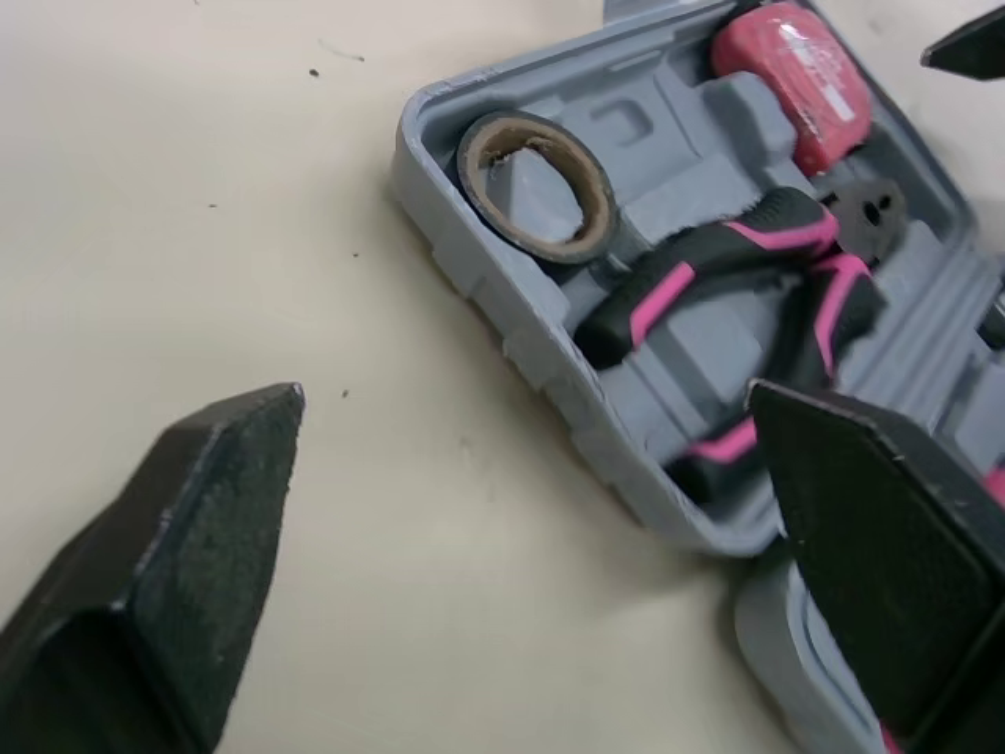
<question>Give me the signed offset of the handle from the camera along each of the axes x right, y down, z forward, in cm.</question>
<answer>8.3, -4.2, 17.5</answer>
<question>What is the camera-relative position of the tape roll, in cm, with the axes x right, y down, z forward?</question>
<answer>0.2, -6.0, 15.1</answer>
